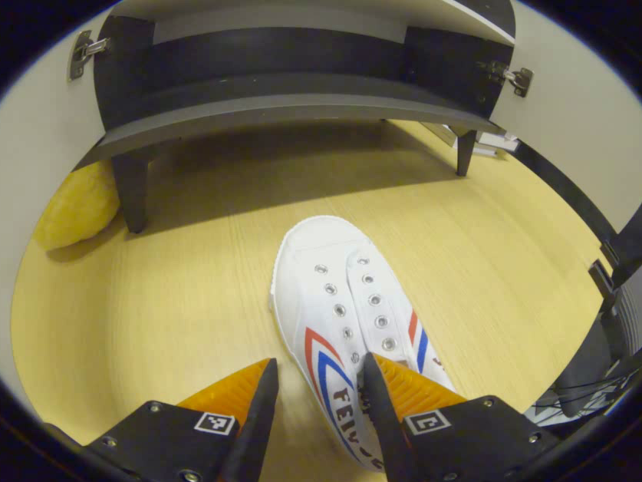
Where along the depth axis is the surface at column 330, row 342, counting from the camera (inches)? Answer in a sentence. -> The surface at column 330, row 342 sits 4.9 inches from the camera.
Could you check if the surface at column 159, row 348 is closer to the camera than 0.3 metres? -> yes
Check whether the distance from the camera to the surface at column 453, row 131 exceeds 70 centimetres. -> no
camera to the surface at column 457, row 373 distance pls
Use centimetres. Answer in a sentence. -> The surface at column 457, row 373 appears at a camera distance of 15.3 centimetres.
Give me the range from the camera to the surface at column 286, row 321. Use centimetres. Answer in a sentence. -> The z-distance from the camera to the surface at column 286, row 321 is 13.6 centimetres.
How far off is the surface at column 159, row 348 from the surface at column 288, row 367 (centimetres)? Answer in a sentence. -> The 3D distance between the surface at column 288, row 367 and the surface at column 159, row 348 comes to 10.3 centimetres.
